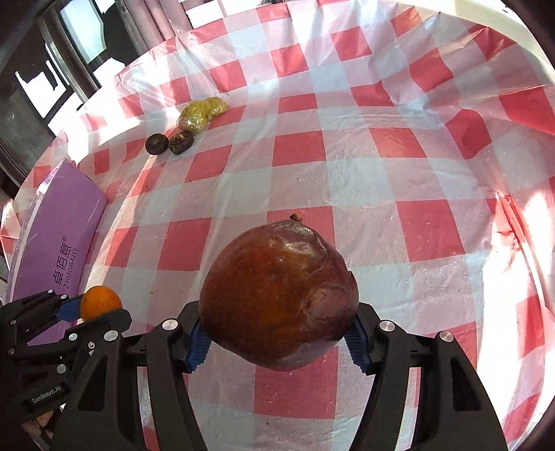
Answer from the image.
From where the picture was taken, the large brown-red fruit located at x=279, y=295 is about 6 centimetres away.
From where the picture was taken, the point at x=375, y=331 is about 7 centimetres away.
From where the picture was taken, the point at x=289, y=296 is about 6 centimetres away.
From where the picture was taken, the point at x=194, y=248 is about 19 centimetres away.
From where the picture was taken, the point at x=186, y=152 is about 28 centimetres away.
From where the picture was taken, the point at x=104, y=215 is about 27 centimetres away.
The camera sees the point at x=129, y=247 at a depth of 21 centimetres.
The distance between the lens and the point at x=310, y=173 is 20 centimetres.
